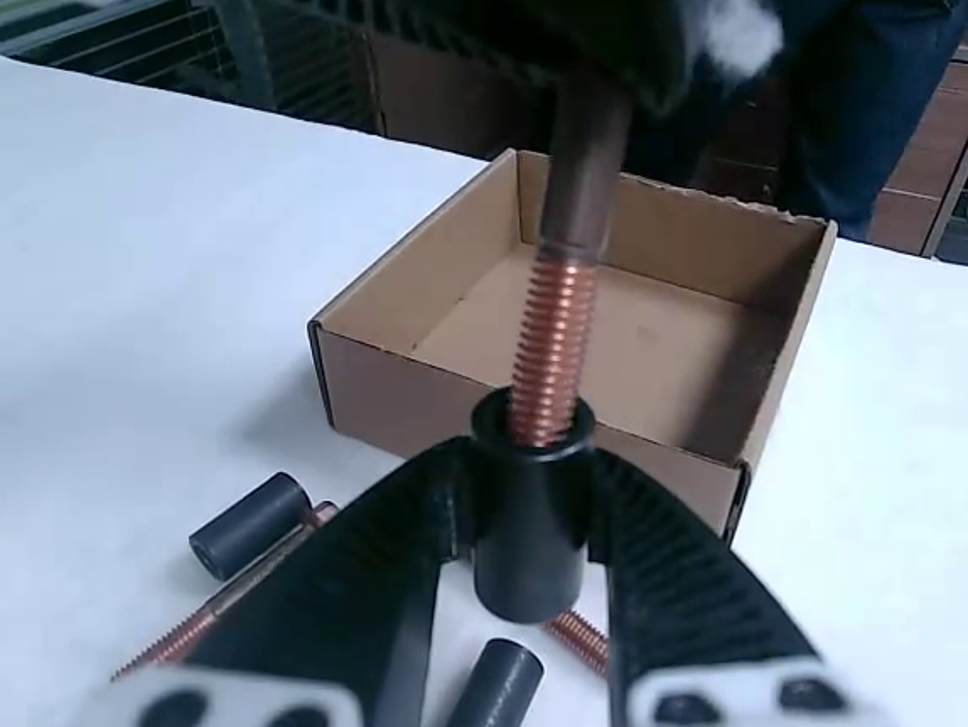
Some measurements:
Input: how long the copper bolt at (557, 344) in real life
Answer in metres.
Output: Approximately 0.056 m.
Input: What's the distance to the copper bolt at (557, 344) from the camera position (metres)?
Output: Approximately 0.117 m.
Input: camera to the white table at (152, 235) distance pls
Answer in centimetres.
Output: Approximately 39.6 cm.
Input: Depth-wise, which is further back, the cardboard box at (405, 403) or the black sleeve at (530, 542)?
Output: The cardboard box.
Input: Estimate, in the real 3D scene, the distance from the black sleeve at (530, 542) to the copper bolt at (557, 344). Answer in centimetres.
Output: Approximately 3.5 cm.
